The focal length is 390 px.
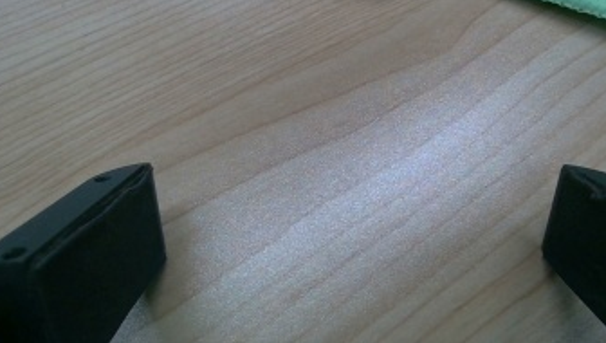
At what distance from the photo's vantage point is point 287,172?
103 millimetres

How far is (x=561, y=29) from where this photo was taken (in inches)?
4.73

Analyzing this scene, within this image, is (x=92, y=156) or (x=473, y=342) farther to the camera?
(x=92, y=156)

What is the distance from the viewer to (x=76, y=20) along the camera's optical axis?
0.421 ft

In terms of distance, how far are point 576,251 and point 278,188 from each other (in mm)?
67

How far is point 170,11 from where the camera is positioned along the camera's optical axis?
0.129m

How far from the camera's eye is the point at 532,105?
10.8 centimetres

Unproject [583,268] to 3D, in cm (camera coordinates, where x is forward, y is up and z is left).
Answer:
(7.2, -1.9, -5.5)

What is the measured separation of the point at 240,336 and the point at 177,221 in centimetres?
3.2

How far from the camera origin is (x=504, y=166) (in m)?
0.101

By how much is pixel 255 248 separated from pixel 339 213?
0.022 meters

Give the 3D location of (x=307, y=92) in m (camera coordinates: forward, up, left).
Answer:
(0.113, 0.022, -0.002)

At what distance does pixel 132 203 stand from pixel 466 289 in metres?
0.074

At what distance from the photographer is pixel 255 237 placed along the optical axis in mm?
96

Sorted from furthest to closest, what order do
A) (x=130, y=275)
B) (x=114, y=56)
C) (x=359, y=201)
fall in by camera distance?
(x=114, y=56), (x=359, y=201), (x=130, y=275)

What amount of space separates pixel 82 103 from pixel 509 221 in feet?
0.394

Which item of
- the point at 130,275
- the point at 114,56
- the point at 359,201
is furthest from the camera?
the point at 114,56

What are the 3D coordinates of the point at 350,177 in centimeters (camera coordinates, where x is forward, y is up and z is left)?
(10.1, -0.2, -1.3)

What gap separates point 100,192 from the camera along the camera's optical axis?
0.071 meters

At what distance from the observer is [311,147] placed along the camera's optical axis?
0.347 ft

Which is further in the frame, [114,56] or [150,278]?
[114,56]

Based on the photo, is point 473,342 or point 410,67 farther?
point 410,67

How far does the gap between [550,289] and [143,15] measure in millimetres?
140
